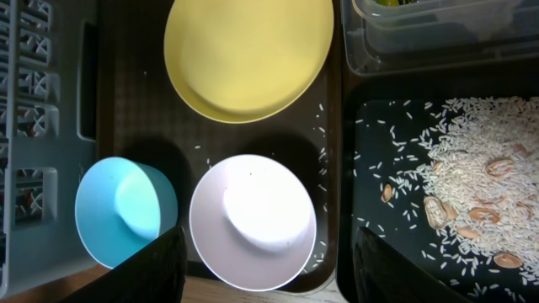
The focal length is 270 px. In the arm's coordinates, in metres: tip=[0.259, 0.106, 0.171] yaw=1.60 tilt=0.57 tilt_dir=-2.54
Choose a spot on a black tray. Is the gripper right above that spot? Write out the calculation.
Black tray: pixel (500, 80)
Where the gripper would land: (327, 195)
Error right in the picture ~ 0.139 m
Error up in the picture ~ 0.099 m
Picture right, in the arm's axes = (cos(yaw), sin(yaw)) = (cos(1.60), sin(1.60)) = (-0.029, 1.000)
Picture up, in the arm's axes = (-sin(yaw), cos(yaw)) = (-1.000, -0.029)
Move = error right * picture right + error up * picture up = 0.139 * (-0.029, 1.000) + 0.099 * (-1.000, -0.029) = (-0.103, 0.136) m
Goal = tip + move = (0.259, 0.106) + (-0.103, 0.136) = (0.156, 0.242) m
Distance to move = sqrt((-0.103)**2 + 0.136**2) = 0.171 m
Lined up (within 0.02 m)? 0.171 >= 0.02, so no
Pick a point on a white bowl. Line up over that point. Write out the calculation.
White bowl: pixel (251, 211)
Where the gripper would land: (327, 195)
Error right in the picture ~ -0.078 m
Error up in the picture ~ -0.020 m
Picture right, in the arm's axes = (cos(yaw), sin(yaw)) = (cos(1.60), sin(1.60)) = (-0.029, 1.000)
Picture up, in the arm's axes = (-sin(yaw), cos(yaw)) = (-1.000, -0.029)
Move = error right * picture right + error up * picture up = -0.078 * (-0.029, 1.000) + (-0.020) * (-1.000, -0.029) = (0.022, -0.077) m
Goal = tip + move = (0.259, 0.106) + (0.022, -0.077) = (0.281, 0.029) m
Distance to move = sqrt(0.022**2 + (-0.077)**2) = 0.080 m
Already lined up (within 0.02 m)? 0.080 >= 0.02, so no
